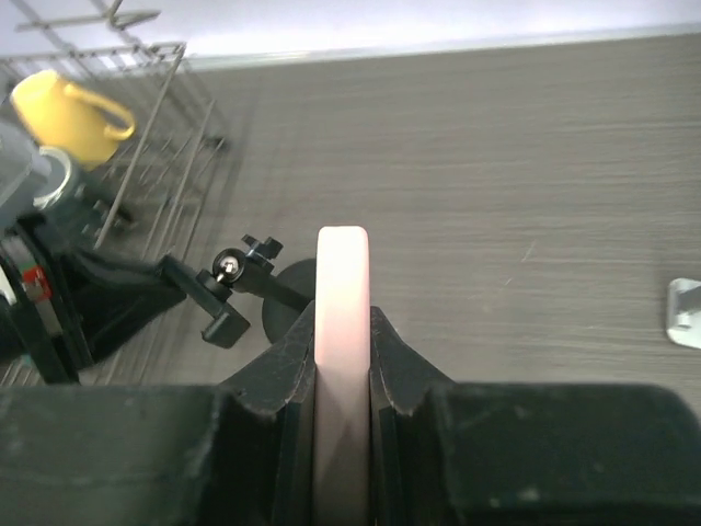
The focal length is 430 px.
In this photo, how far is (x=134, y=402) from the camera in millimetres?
33

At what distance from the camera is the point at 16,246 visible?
20.4cm

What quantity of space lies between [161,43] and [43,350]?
0.655m

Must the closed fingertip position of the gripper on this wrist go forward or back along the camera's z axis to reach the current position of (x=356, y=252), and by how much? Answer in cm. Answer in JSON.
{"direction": "back", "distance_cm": 5.2}

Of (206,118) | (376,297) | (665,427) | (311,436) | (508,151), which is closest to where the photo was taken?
(665,427)

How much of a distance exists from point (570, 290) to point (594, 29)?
40.0 cm

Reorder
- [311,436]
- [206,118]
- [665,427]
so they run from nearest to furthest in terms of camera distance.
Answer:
[665,427]
[311,436]
[206,118]

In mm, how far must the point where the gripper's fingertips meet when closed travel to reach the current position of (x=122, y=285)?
175

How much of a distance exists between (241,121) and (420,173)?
0.914ft

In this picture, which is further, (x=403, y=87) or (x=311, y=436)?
(x=403, y=87)

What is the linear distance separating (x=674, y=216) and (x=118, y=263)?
51.5 centimetres

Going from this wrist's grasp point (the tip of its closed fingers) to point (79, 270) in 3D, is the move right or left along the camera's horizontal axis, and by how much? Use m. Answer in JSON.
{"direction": "left", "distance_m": 0.143}

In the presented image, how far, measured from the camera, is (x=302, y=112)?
603mm

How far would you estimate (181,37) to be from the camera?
0.693 m

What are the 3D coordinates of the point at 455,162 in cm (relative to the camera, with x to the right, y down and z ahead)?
(12.5, -12.1, 51.9)

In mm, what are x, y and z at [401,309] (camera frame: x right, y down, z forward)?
(52, 50, 454)

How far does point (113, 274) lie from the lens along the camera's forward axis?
25.9 cm

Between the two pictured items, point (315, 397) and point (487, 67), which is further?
point (487, 67)

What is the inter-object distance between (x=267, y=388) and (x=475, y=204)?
452mm

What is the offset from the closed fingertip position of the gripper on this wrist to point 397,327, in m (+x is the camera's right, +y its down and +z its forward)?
(0.049, 0.049, 0.297)

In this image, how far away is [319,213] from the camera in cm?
52.4

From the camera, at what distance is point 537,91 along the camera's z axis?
0.542 metres

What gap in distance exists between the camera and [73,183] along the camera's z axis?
45.5 cm

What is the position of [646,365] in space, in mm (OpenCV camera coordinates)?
(269, 94, 387)

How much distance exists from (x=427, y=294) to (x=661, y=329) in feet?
0.718

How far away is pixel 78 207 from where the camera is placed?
0.469 m

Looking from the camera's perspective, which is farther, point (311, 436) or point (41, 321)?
point (41, 321)
